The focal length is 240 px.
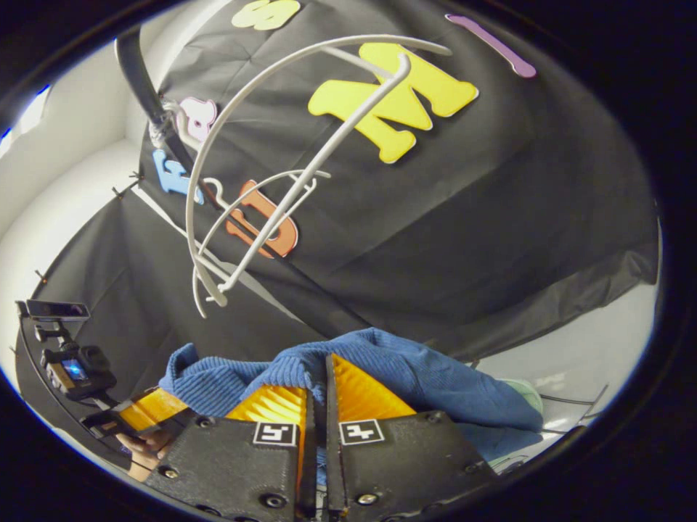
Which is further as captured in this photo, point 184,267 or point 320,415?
point 184,267

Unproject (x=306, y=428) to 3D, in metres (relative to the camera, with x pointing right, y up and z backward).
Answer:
(-0.014, -0.077, -0.070)

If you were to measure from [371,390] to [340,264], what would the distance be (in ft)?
2.354

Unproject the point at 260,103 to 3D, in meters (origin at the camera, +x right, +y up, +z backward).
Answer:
(-0.230, 0.521, -0.489)

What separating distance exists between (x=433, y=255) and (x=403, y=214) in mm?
175

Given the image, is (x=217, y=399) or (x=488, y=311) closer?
(x=217, y=399)

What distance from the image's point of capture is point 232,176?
27.25 inches

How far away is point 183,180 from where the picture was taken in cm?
74.6

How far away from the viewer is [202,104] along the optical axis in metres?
0.498

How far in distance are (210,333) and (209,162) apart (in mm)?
763

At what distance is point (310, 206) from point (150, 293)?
2.551 ft

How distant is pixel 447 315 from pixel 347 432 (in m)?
0.879

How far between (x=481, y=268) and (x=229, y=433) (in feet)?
2.535

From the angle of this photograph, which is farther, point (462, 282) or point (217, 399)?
point (462, 282)

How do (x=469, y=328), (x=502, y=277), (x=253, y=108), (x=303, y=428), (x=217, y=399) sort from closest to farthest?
(x=303, y=428), (x=217, y=399), (x=253, y=108), (x=502, y=277), (x=469, y=328)

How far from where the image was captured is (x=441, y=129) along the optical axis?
44.1cm

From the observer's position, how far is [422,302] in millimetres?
817

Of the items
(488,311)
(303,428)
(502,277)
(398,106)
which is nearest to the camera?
(303,428)

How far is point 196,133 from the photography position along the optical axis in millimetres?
589

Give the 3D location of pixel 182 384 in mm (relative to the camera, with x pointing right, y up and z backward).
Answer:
(-101, -90, -99)

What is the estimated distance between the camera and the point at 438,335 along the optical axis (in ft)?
3.008

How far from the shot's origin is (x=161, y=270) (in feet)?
2.459

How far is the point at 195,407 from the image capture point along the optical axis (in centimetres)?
9.2
